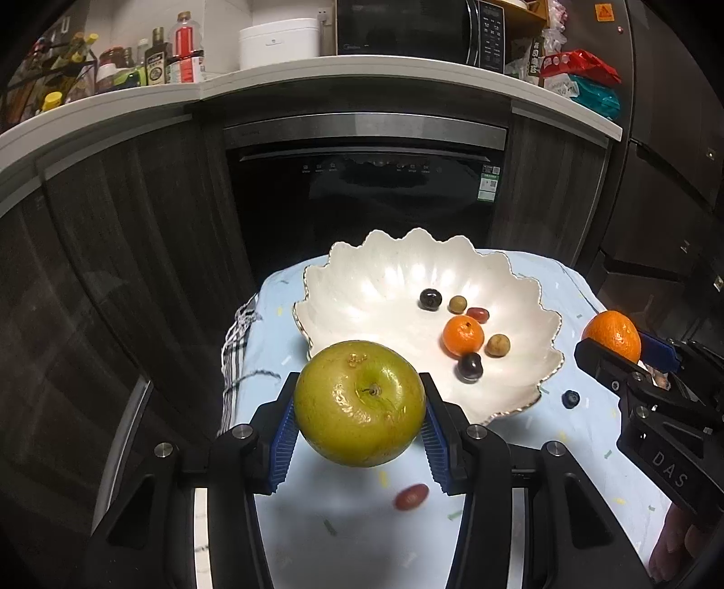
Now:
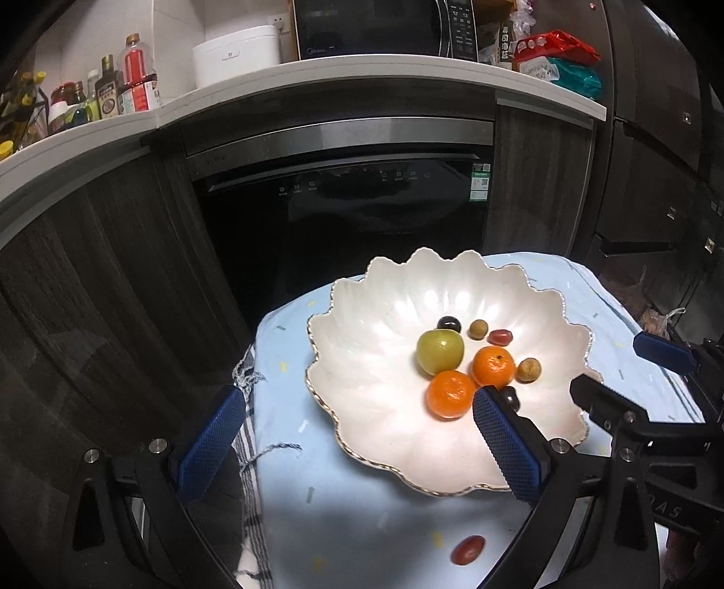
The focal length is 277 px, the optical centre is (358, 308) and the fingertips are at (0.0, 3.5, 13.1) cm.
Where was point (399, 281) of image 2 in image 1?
[392, 253]
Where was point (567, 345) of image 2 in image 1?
[538, 328]
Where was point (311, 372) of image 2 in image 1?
[298, 306]
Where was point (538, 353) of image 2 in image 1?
[510, 332]
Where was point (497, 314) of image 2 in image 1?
[478, 293]
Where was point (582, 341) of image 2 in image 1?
[551, 325]
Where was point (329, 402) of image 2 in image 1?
[312, 336]
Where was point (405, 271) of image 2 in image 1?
[399, 245]
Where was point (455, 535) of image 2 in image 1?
[401, 480]
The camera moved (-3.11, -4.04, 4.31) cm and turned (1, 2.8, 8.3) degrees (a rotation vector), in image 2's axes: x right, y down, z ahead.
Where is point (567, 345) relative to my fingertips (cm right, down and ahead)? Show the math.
Match in image 1: (538, 328)
Lens distortion: too large to triangulate
Depth ≈ 23.2 cm
Right of the camera ≈ 22.4 cm
Down from the camera ≈ 3.9 cm
Offset = (right, down, depth) - fingertips = (22.4, 3.9, 23.2) - (0.0, 3.5, 13.1) = (22.4, 0.4, 10.1) cm
Between the fingers? no
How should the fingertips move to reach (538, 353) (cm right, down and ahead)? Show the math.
Match in image 1: (510, 332)
Lens distortion: too large to triangulate
Depth ≈ 26.1 cm
Right of the camera ≈ 20.3 cm
Down from the camera ≈ 5.0 cm
Offset = (right, down, depth) - fingertips = (20.3, 5.0, 26.1) - (0.0, 3.5, 13.1) = (20.3, 1.5, 13.0) cm
Between the fingers? no
